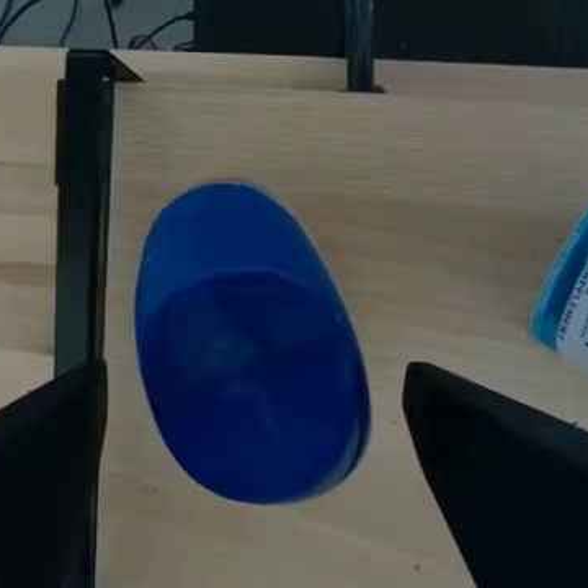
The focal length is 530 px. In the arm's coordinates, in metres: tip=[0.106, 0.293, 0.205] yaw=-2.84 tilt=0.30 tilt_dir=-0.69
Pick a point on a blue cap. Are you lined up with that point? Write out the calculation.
Blue cap: pixel (247, 360)
Spot straight below the gripper: (266, 391)
Gap right in the image ≈ -0.002 m
Gap up in the image ≈ 0.010 m
Image right, in the arm's axes = (cos(yaw), sin(yaw)) = (cos(-2.84), sin(-2.84)) = (-0.955, -0.297)
Image up, in the arm's axes = (-sin(yaw), cos(yaw)) = (0.297, -0.955)
Move = gap right * image right + gap up * image up = -0.002 * (-0.955, -0.297) + 0.010 * (0.297, -0.955) = (0.005, -0.009) m
Target = tip + move = (0.106, 0.293) + (0.005, -0.009) = (0.111, 0.284) m
Length of the move = sqrt(0.005^2 + (-0.009)^2) = 0.010 m
Lined up (within 0.02 m)? 0.010 < 0.02, so yes
